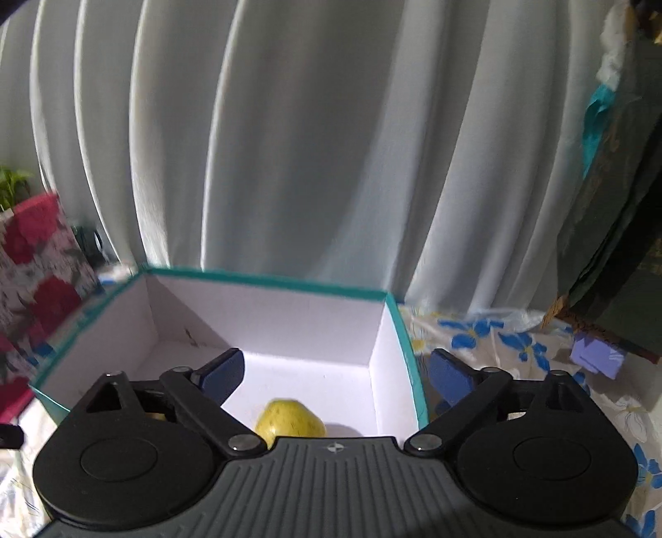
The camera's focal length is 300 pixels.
distance camera to the teal box located at [273, 279]	32 cm
range to point [126, 109]	37 cm
point [395, 414] distance from lens	25 cm
